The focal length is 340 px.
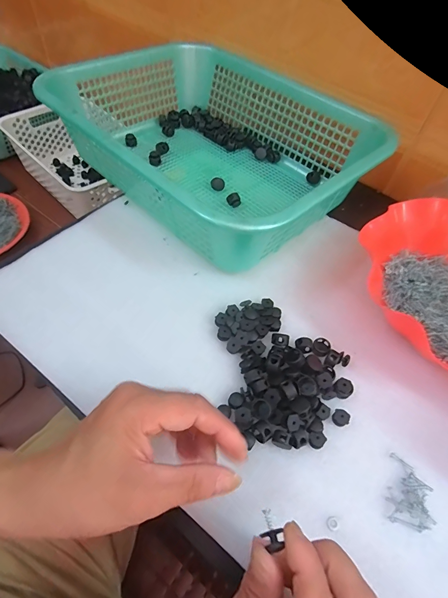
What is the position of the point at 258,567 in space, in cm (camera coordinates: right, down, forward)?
(1.9, 14.5, 18.6)

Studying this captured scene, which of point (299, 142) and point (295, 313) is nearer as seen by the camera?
point (295, 313)

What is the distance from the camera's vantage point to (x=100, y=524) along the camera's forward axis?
186 millimetres

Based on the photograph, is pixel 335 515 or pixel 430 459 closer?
pixel 335 515

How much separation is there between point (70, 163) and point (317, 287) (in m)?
0.727

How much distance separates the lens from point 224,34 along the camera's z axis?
0.558 m

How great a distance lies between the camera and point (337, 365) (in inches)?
13.20

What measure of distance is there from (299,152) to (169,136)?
0.205m

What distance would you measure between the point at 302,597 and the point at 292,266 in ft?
0.990

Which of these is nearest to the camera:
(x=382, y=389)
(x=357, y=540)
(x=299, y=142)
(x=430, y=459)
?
(x=357, y=540)

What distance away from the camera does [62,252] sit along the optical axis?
391mm

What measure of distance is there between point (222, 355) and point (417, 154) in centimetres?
38.4

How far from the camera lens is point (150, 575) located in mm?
434

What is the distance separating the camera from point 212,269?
387mm

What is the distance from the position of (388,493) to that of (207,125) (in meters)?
0.536

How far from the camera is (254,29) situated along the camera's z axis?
1.735 feet

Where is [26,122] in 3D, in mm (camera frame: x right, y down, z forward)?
(-436, -389, 761)

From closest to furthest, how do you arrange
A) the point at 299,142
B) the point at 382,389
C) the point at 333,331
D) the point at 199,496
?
the point at 199,496, the point at 382,389, the point at 333,331, the point at 299,142

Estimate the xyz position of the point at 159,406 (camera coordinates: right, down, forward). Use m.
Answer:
(-0.038, 0.063, 0.203)

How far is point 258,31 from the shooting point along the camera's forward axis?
1.731 feet

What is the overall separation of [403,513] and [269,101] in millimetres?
535

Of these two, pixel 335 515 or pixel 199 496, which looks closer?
pixel 199 496

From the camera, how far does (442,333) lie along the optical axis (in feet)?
1.143
